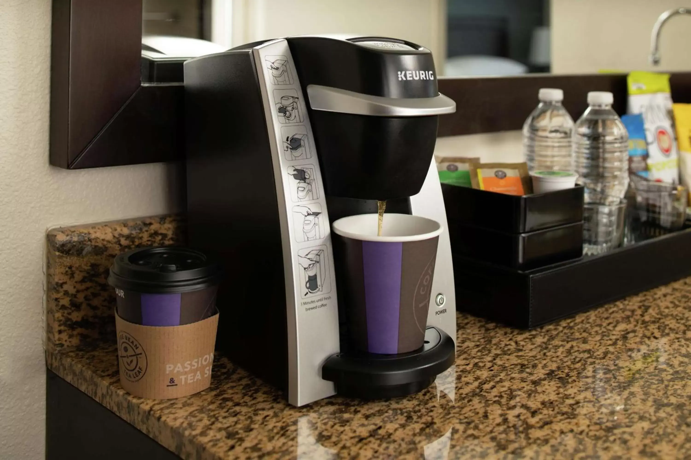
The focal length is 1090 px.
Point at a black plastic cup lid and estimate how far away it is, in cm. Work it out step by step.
Pixel: (164, 269)
Edge pixels: (110, 271), (220, 269)
Span in pixels = √((220 − 110)² + (271 − 269)²) = 110 px
Real span ≈ 9.0 cm
Distance from the camera = focal length × real span / span in pixels = 1090 × 9.0 / 110 = 89.2 cm
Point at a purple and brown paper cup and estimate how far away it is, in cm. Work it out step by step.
Pixel: (386, 278)
Edge pixels: (386, 214), (387, 353)
Span in pixels = √((387 − 386)² + (353 − 214)²) = 139 px
Real span ≈ 11.5 cm
Distance from the camera = focal length × real span / span in pixels = 1090 × 11.5 / 139 = 90.2 cm
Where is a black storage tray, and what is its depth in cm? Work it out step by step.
Pixel: (513, 208)
Edge pixels: (444, 205), (582, 211)
Span in pixels = √((582 − 444)² + (211 − 205)²) = 138 px
Real span ≈ 14.0 cm
Distance from the camera = focal length × real span / span in pixels = 1090 × 14.0 / 138 = 110.6 cm
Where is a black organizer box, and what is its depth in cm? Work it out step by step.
Pixel: (515, 225)
Edge pixels: (447, 220), (582, 231)
Span in pixels = √((582 − 447)² + (231 − 220)²) = 135 px
Real span ≈ 13.8 cm
Distance from the camera = focal length × real span / span in pixels = 1090 × 13.8 / 135 = 111.4 cm
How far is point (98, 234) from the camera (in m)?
1.011
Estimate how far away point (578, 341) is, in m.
1.048
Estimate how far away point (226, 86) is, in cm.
93.2
